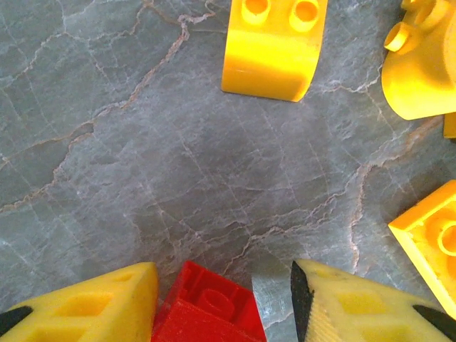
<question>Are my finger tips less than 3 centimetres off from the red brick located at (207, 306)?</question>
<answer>yes</answer>
